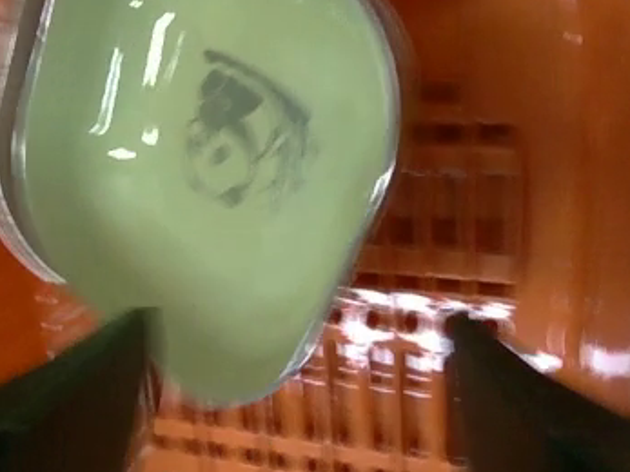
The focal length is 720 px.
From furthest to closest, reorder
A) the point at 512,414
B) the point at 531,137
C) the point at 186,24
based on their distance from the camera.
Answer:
the point at 531,137 > the point at 186,24 > the point at 512,414

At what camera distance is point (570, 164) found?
244 millimetres

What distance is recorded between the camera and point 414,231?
270 millimetres

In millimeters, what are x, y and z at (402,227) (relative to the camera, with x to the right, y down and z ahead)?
(33, -3, 271)

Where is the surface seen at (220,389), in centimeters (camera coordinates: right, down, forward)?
(-3.0, 5.0, 23.1)

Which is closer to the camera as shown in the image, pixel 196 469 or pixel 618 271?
pixel 618 271

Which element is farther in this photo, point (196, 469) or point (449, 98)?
point (196, 469)

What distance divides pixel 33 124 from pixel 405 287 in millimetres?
150

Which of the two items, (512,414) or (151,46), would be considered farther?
(151,46)

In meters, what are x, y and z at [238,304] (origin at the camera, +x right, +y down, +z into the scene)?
(-0.025, 0.022, 0.237)

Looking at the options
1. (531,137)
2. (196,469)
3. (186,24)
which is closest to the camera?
(186,24)

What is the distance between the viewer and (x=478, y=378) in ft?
0.367

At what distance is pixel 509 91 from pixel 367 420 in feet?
0.496

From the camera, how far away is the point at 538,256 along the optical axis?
0.256 metres

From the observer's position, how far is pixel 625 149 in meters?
0.239

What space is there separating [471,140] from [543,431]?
0.180 m

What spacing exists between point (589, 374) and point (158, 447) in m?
0.208

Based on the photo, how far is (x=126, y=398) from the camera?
0.127m

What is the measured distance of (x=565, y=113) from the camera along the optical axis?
0.239 metres

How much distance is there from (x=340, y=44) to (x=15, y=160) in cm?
12.6

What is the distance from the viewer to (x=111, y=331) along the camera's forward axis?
0.420ft

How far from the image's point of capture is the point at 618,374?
266 mm

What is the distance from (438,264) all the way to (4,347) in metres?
0.198
